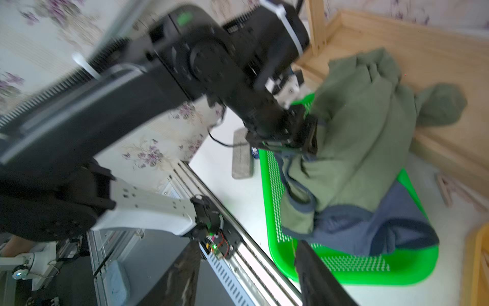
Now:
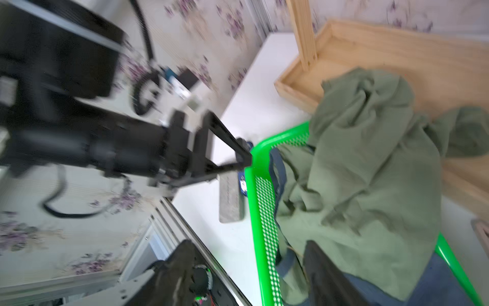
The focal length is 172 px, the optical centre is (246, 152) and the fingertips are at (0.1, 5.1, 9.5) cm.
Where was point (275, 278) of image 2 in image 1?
[278, 212]
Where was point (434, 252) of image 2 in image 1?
[396, 180]
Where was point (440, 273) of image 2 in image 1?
[399, 194]
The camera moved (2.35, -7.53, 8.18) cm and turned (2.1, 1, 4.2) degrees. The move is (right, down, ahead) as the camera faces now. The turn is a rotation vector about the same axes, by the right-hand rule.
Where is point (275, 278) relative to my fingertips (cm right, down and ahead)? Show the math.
Same point in image 1: (278, 212)
Lens distortion: small
Without the rotation = (278, 212) rotated by (-2.1, -1, -4.2) degrees = (280, 217)
Disparity in y = 217 − 278 = -61 px
Pixels from centre = 217 − 152 = 65 px
Depth = (focal length × move down − pixels from centre × move ahead) / disparity = (172 × (-7.53) − 65 × 8.18) / (-61) = (-1295.16 − 531.7) / (-61) = -1826.86 / (-61) = 29.9 cm
Right of the camera ≈ 5.1 cm
Down from the camera ≈ 20.5 cm
Offset = (right, down, depth) − fingertips = (5.1, 20.5, 29.9) − (0.1, 5.1, 9.5) = (5.0, 15.4, 20.4) cm
Is that point where the fingertips would close? no
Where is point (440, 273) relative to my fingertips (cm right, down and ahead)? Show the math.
Same point in image 1: (399, 194)
Lens distortion: small
Without the rotation = (399, 194) rotated by (-2.1, -1, -4.2) degrees = (398, 189)
Disparity in y = 189 − 273 = -84 px
Pixels from centre = 189 − 152 = 37 px
Depth = (focal length × move down − pixels from centre × move ahead) / disparity = (172 × (-7.53) − 37 × 8.18) / (-84) = (-1295.16 − 302.66) / (-84) = -1597.82 / (-84) = 19.0 cm
Right of the camera ≈ 21.6 cm
Down from the camera ≈ 12.6 cm
Offset = (right, down, depth) − fingertips = (21.6, 12.6, 19.0) − (0.1, 5.1, 9.5) = (21.5, 7.5, 9.5) cm
Is that point where the fingertips would close? no
